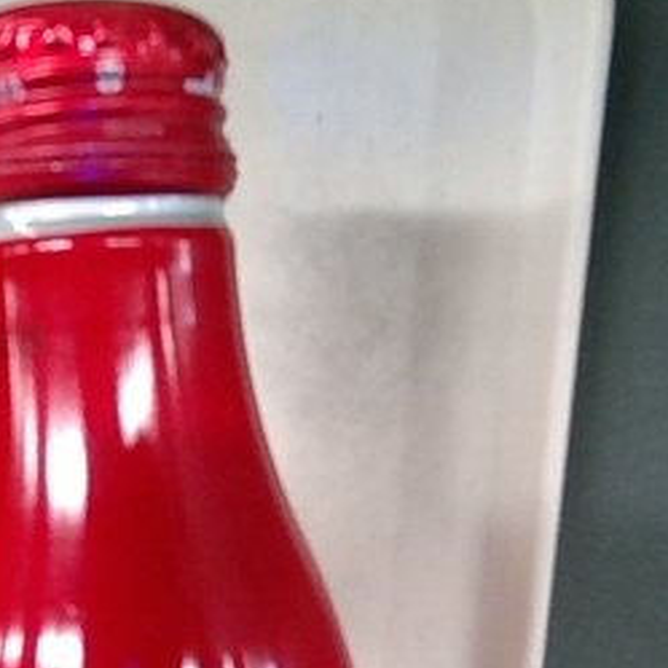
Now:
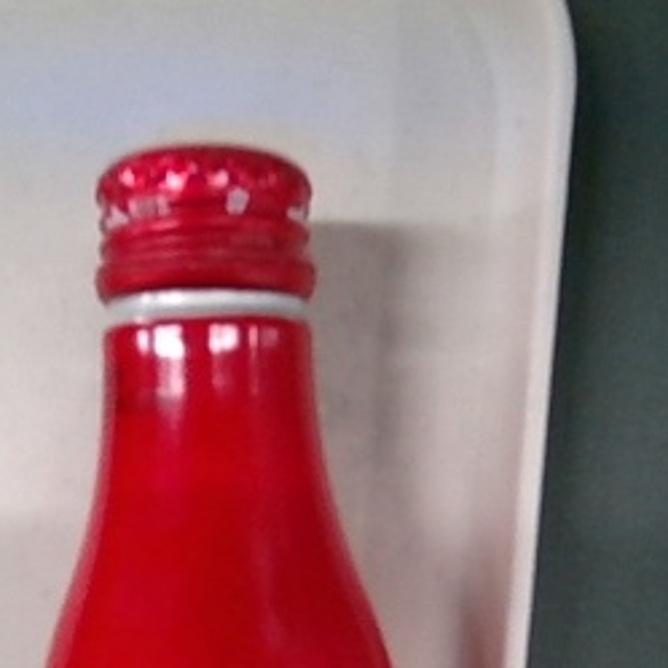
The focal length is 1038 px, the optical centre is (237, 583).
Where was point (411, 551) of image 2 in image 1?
[431, 533]
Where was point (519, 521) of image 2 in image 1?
[541, 504]
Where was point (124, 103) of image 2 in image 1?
hidden
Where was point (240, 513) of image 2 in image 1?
moved
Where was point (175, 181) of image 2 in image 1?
moved
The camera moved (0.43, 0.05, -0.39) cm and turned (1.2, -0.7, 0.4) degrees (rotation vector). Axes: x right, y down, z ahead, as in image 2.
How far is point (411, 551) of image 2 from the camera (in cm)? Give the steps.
Match in image 1: (431, 533)
Lens distortion: small
Without the rotation = (431, 533) rotated by (-1.2, 0.7, -0.4) degrees = (444, 553)
Parallax in x = 444 - 411 = 33 px
Pixels from centre = 444 - 237 = 207 px
Depth = (focal length * move right - pixels from centre * move ahead) / parallax = (1038 * 0.43 - 207 * (-0.39)) / 33 = (446.34 - (-80.73)) / 33 = 527.07 / 33 = 16.0 cm
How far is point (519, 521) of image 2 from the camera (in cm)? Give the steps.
Match in image 1: (541, 504)
Lens distortion: small
Without the rotation = (541, 504) rotated by (-1.2, 0.7, -0.4) degrees = (554, 523)
Parallax in x = 554 - 519 = 35 px
Pixels from centre = 554 - 237 = 317 px
Depth = (focal length * move right - pixels from centre * move ahead) / parallax = (1038 * 0.43 - 317 * (-0.39)) / 35 = (446.34 - (-123.63)) / 35 = 569.97 / 35 = 16.3 cm
